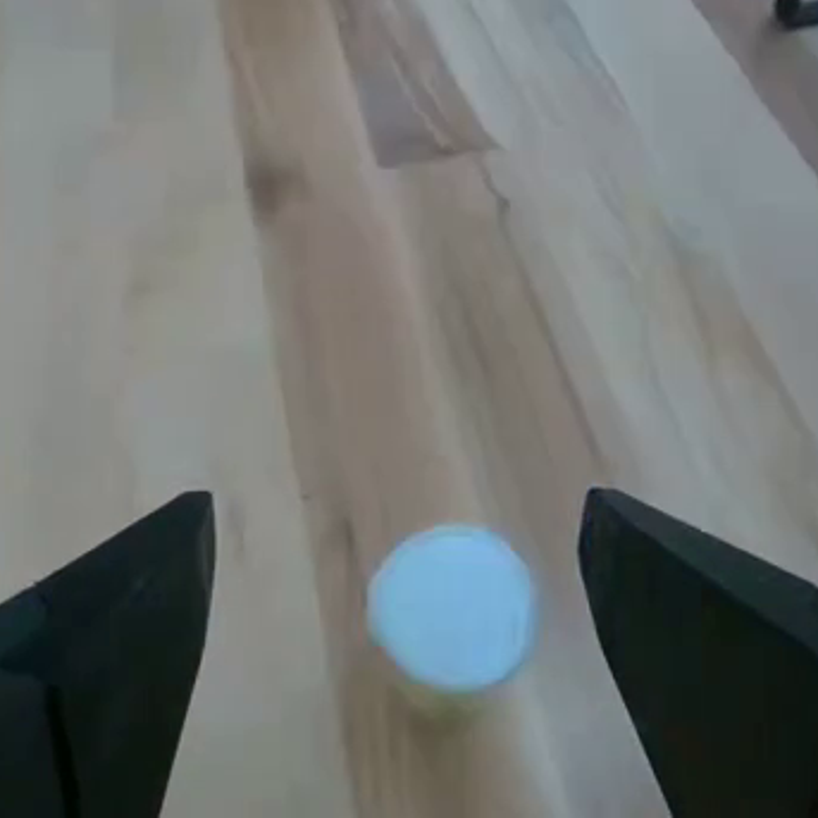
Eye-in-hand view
For my lab report, what is the width of the white cap in millimeters?
26
